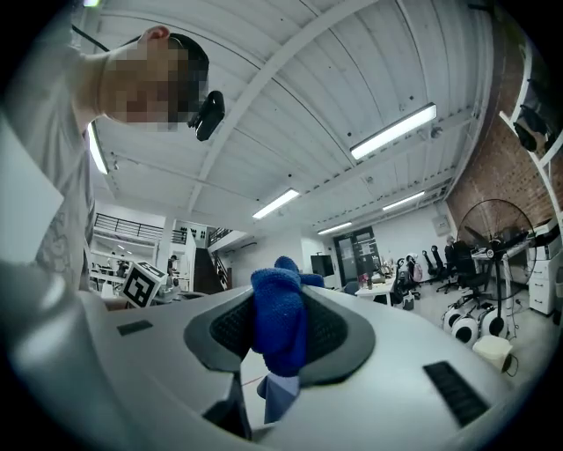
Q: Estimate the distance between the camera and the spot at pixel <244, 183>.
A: 8.1 ft
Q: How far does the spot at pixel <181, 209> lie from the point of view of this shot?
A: 10.0 ft
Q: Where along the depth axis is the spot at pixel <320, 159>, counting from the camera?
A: 6.7 ft
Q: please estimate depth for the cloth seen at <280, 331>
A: 0.2 ft
